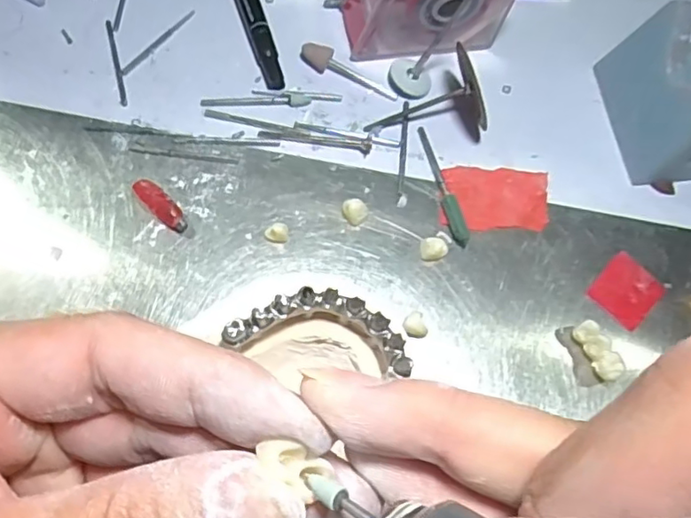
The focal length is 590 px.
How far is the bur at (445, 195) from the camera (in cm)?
23.5
